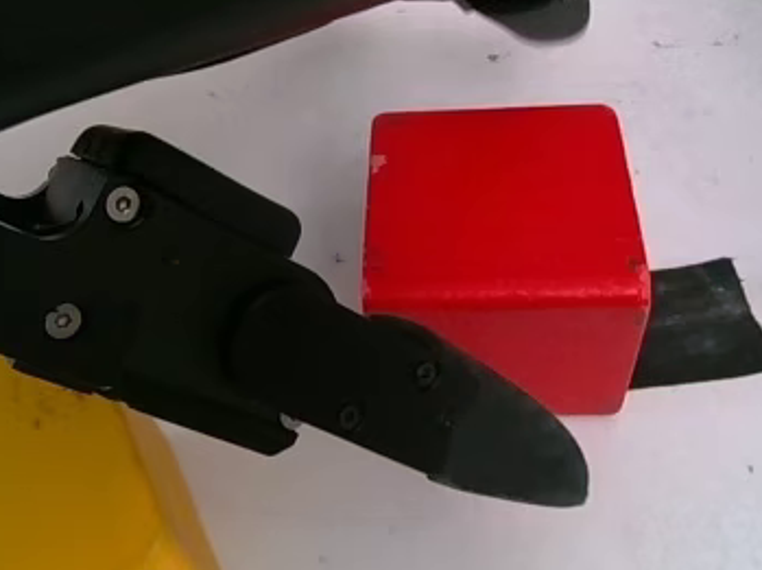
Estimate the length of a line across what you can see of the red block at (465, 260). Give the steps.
Actual size ≈ 4.6 cm
Edge pixels: (365, 260), (645, 260)
Apparent size = 645 - 365 = 280 px
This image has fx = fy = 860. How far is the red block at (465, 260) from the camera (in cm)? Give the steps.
Depth = focal length × actual size / apparent size = 860 × 4.6 / 280 = 14.1 cm
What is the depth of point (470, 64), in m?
0.243
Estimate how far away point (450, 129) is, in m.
0.161
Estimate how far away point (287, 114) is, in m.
0.239
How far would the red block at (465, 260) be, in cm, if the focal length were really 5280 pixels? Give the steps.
Depth = focal length × actual size / apparent size = 5280 × 4.6 / 280 = 86.7 cm
